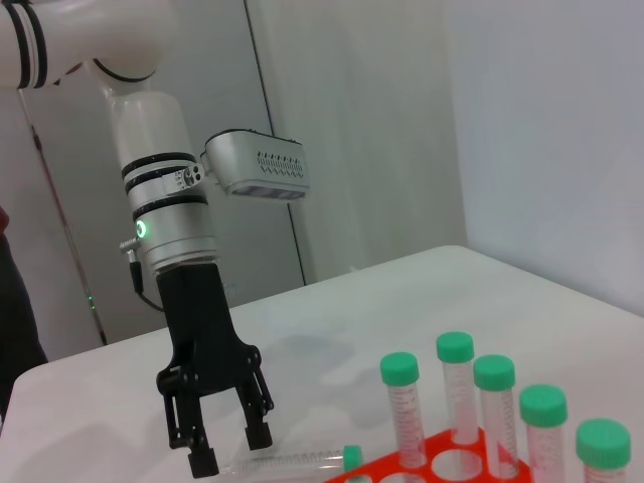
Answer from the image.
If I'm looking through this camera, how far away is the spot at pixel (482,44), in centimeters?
about 75.5 cm

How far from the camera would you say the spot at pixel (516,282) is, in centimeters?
about 76.6 cm

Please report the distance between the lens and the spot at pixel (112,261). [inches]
about 81.8 in

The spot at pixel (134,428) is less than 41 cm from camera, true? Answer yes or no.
no

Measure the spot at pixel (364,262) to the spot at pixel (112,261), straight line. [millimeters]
about 921 mm

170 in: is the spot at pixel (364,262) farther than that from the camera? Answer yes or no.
no

